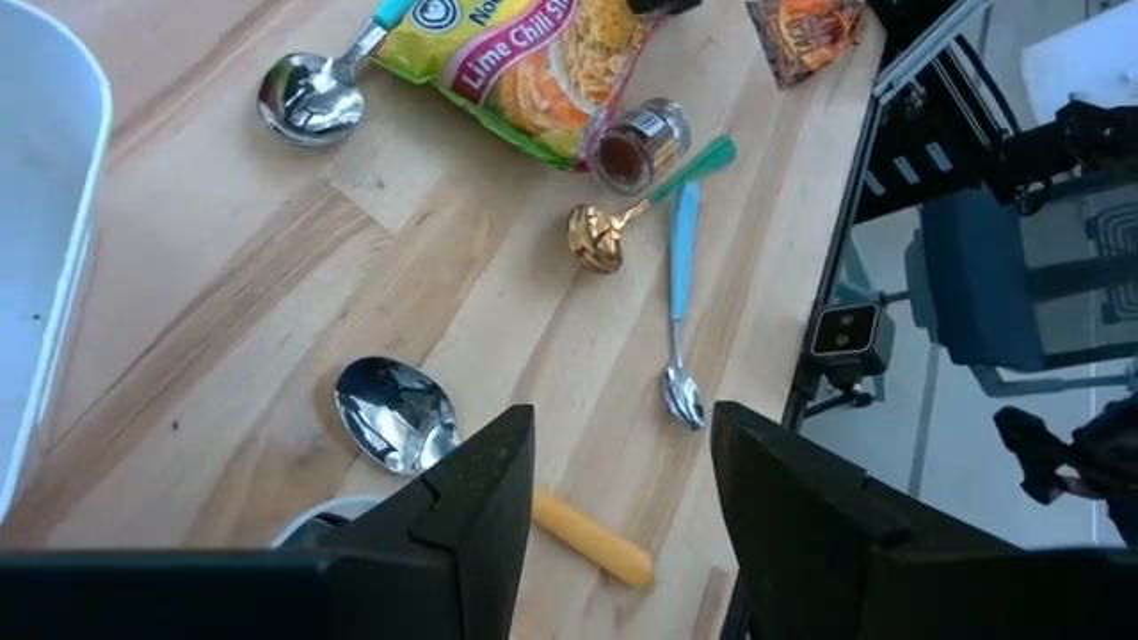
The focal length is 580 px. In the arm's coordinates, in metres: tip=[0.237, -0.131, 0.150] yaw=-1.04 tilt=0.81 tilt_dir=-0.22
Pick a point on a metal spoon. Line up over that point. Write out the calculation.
Metal spoon: at (393, 402)
Going straight down, the gripper lands at: (384, 437)
Offset right in the picture: about 0.002 m
Offset up in the picture: about 0.014 m
Picture right, in the arm's axes = (cos(yaw), sin(yaw)) = (cos(-1.04), sin(-1.04)) = (0.506, -0.862)
Picture up, in the arm's axes = (-sin(yaw), cos(yaw)) = (0.862, 0.506)
Move = offset right * picture right + offset up * picture up = 0.002 * (0.506, -0.862) + 0.014 * (0.862, 0.506) = (0.013, 0.005) m
Goal = tip + move = (0.237, -0.131) + (0.013, 0.005) = (0.250, -0.126) m
Distance to move = sqrt(0.013^2 + 0.005^2) = 0.014 m
Lined up already (within 0.02 m)? 0.014 < 0.02, so yes
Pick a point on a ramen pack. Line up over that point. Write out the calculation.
Ramen pack: at (527, 59)
Going straight down, the gripper lands at: (384, 437)
Offset right in the picture: about 0.049 m
Offset up in the picture: about 0.176 m
Picture right, in the arm's axes = (cos(yaw), sin(yaw)) = (cos(-1.04), sin(-1.04)) = (0.506, -0.862)
Picture up, in the arm's axes = (-sin(yaw), cos(yaw)) = (0.862, 0.506)
Move = offset right * picture right + offset up * picture up = 0.049 * (0.506, -0.862) + 0.176 * (0.862, 0.506) = (0.177, 0.047) m
Goal = tip + move = (0.237, -0.131) + (0.177, 0.047) = (0.414, -0.084) m
Distance to move = sqrt(0.177^2 + 0.047^2) = 0.183 m
Lined up already (within 0.02 m)? 0.183 >= 0.02, so no
